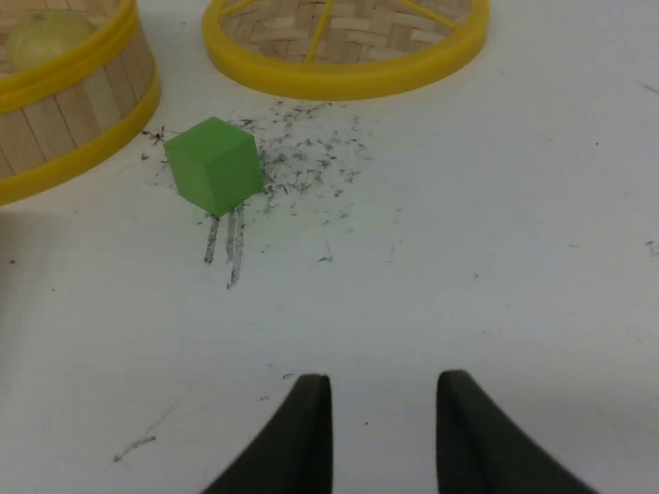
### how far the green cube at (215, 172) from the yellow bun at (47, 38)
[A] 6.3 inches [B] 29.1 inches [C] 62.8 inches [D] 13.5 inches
[A]

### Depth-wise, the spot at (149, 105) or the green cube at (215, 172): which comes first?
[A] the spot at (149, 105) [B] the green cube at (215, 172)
[B]

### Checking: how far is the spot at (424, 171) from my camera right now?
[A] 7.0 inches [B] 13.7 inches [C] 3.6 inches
[B]

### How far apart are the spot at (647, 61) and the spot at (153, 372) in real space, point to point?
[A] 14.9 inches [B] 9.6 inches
[A]

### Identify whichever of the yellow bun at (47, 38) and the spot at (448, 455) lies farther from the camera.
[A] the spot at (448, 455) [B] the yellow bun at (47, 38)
[B]

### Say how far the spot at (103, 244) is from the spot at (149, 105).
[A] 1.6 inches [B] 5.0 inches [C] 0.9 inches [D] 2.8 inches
[B]

